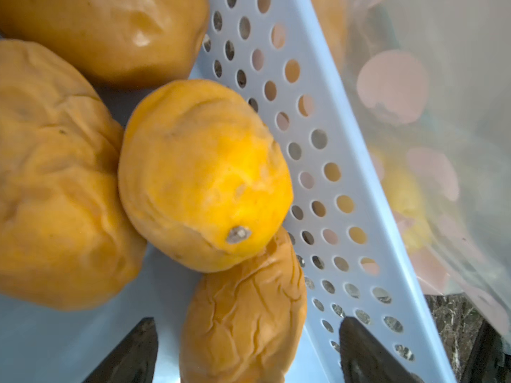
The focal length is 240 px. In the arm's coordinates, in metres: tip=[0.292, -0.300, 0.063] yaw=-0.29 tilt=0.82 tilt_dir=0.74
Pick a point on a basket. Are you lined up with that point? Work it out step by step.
Basket: pixel (2, 352)
Going straight down, the gripper lands at: (248, 330)
Error right in the image ≈ -0.085 m
Error up in the image ≈ -0.008 m
Image right, in the arm's axes = (cos(yaw), sin(yaw)) = (cos(-0.29), sin(-0.29)) = (0.958, -0.286)
Image up, in the arm's axes = (-sin(yaw), cos(yaw)) = (0.286, 0.958)
Move = error right × image right + error up × image up = -0.085 × (0.958, -0.286) + (-0.008) × (0.286, 0.958) = (-0.084, 0.017) m
New position = tip + move = (0.292, -0.300) + (-0.084, 0.017) = (0.208, -0.283) m
Length of the move = √((-0.084)² + 0.017²) = 0.086 m
Lined up (within 0.02 m)? 0.086 ≥ 0.02, so no
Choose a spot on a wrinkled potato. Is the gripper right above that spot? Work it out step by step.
Wrinkled potato: pixel (16, 130)
Going straight down, the gripper lands at: (248, 330)
Error right in the image ≈ -0.078 m
Error up in the image ≈ 0.061 m
Image right, in the arm's axes = (cos(yaw), sin(yaw)) = (cos(-0.29), sin(-0.29)) = (0.958, -0.286)
Image up, in the arm's axes = (-sin(yaw), cos(yaw)) = (0.286, 0.958)
Move = error right × image right + error up × image up = -0.078 × (0.958, -0.286) + 0.061 × (0.286, 0.958) = (-0.057, 0.081) m
New position = tip + move = (0.292, -0.300) + (-0.057, 0.081) = (0.235, -0.219) m
Length of the move = √((-0.057)² + 0.081²) = 0.099 m
Lined up (within 0.02 m)? 0.099 ≥ 0.02, so no
